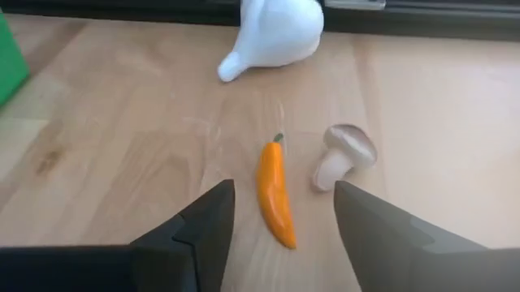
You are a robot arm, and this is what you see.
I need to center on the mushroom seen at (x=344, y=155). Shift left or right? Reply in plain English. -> For alignment with the mushroom seen at (x=344, y=155), the direction of travel is right.
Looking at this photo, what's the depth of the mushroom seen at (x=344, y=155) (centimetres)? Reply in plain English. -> Measured from the camera, the mushroom seen at (x=344, y=155) is 13.2 cm away.
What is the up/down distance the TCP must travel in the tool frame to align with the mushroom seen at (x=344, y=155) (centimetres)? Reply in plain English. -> The TCP, moving up or down in the tool frame to center on the mushroom seen at (x=344, y=155), needs to go 0.6 cm up.
